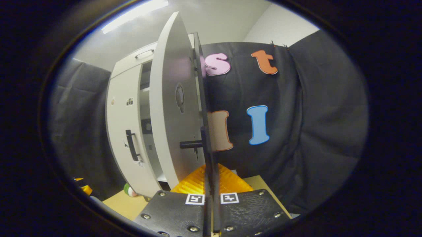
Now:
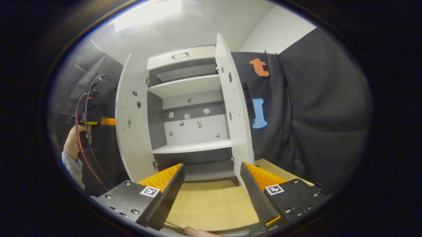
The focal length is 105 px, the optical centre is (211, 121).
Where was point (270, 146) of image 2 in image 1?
[269, 164]
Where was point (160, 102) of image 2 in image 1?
hidden
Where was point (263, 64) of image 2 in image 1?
[269, 58]
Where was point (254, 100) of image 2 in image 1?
[253, 107]
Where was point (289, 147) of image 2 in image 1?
[292, 164]
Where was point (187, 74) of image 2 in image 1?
hidden
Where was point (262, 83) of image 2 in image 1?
[268, 83]
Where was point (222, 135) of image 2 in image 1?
hidden
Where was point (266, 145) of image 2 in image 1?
[264, 163]
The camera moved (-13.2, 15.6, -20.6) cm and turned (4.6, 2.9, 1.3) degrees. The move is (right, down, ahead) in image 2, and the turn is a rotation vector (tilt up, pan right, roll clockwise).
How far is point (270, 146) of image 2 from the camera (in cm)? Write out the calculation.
Same point in image 1: (269, 164)
Lens distortion: too large to triangulate
Depth ≈ 90.3 cm
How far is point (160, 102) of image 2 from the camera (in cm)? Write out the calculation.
Same point in image 1: hidden, so can't triangulate
Depth ≈ 75.7 cm
